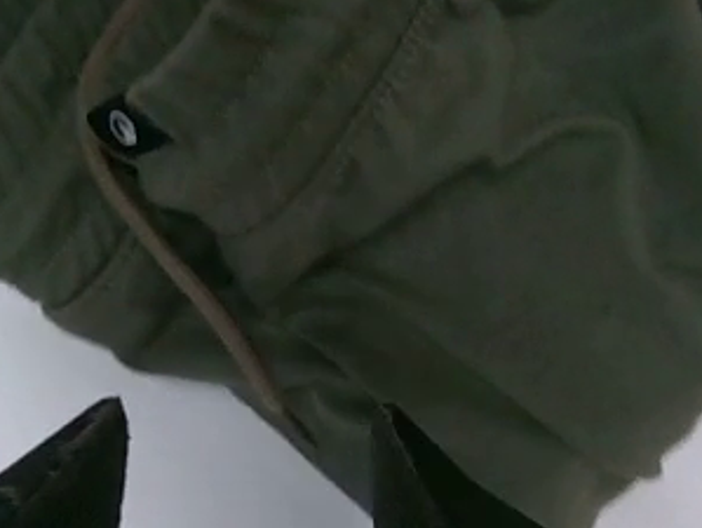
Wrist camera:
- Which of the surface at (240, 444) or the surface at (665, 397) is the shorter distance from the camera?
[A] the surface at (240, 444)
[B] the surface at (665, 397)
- [B]
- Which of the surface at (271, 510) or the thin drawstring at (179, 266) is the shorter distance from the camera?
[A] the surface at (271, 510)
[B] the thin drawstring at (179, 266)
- [B]
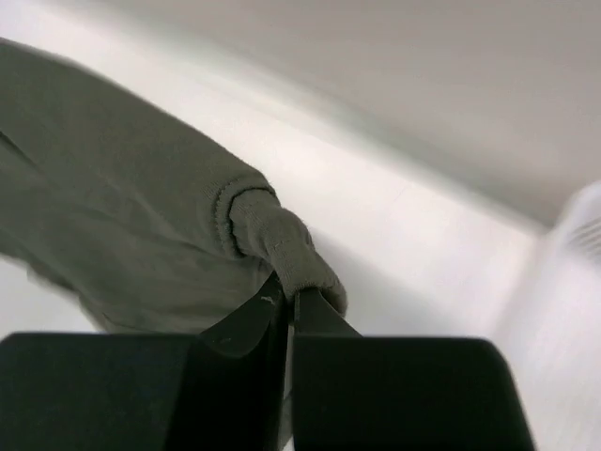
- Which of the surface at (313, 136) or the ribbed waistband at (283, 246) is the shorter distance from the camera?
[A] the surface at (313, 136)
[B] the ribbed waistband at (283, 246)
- [B]
